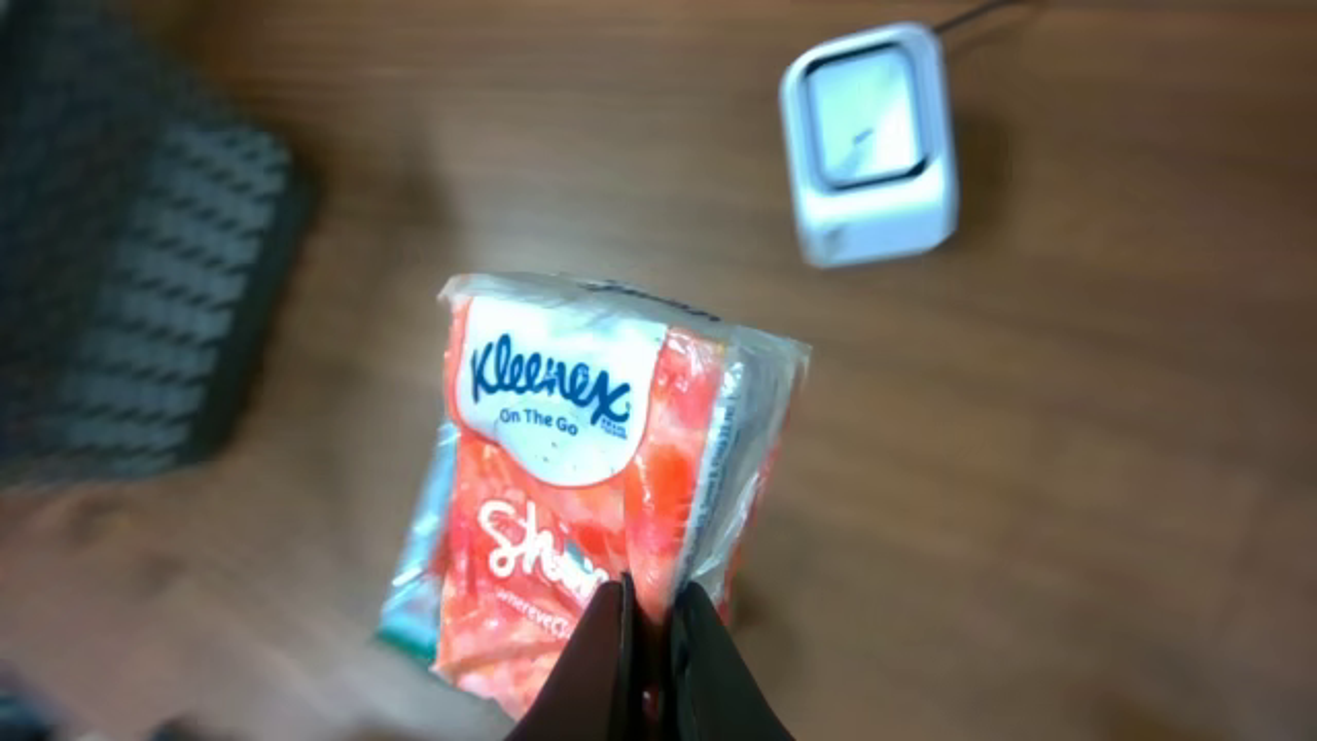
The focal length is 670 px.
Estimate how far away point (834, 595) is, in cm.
42.4
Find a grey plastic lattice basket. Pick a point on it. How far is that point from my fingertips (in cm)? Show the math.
Where the fingertips would meet: pixel (650, 614), depth ≈ 9.5 cm
Grey plastic lattice basket: pixel (153, 192), depth ≈ 52.4 cm
Ahead = object depth − fingertip depth = 52.4 − 9.5 = 42.9 cm
Right of the fingertips ≈ -39.6 cm
Down from the fingertips ≈ -17.5 cm
Distance = √(ahead² + right² + down²) = √(42.9² + (-39.6)² + (-17.5)²) = 60.9 cm
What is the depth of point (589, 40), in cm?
59.0
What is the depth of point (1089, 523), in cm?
38.5
